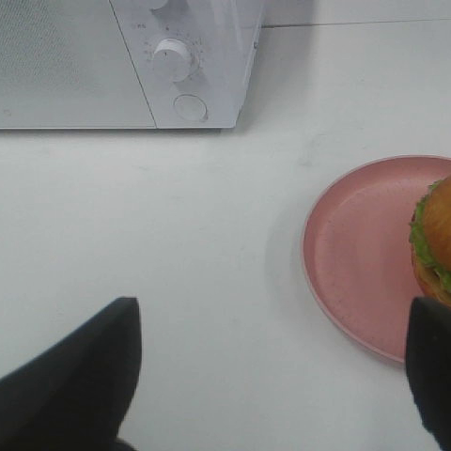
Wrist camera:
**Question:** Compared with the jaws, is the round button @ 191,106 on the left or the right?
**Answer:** left

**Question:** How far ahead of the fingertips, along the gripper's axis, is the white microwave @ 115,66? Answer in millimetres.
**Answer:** Approximately 403 mm.

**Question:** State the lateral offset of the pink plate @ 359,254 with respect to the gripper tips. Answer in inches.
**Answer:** Around 3.2 in to the right.

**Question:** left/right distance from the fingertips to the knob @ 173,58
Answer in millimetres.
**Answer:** That's 88 mm to the left.

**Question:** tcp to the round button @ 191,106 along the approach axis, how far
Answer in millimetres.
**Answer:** Looks like 416 mm.

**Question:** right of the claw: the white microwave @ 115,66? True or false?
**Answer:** False.

